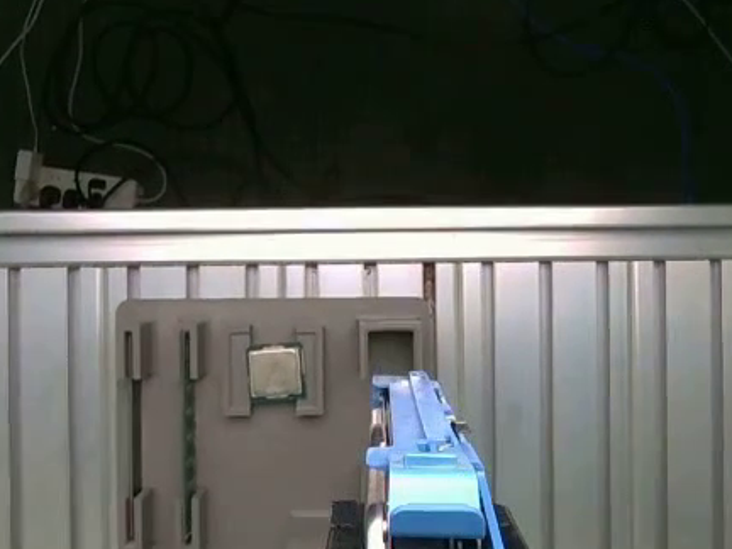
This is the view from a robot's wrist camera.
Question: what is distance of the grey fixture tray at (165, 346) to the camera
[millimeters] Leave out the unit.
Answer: 444

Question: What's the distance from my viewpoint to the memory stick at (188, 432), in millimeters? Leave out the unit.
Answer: 438

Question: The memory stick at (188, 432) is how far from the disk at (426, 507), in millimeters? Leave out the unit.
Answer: 347

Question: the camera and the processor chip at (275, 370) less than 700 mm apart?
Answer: Yes

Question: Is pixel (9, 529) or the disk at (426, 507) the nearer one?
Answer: disk at (426, 507)

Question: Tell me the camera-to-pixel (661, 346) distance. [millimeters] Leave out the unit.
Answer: 461

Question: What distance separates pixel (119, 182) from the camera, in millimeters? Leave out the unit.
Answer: 1263

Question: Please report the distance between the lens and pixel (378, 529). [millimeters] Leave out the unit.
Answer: 133

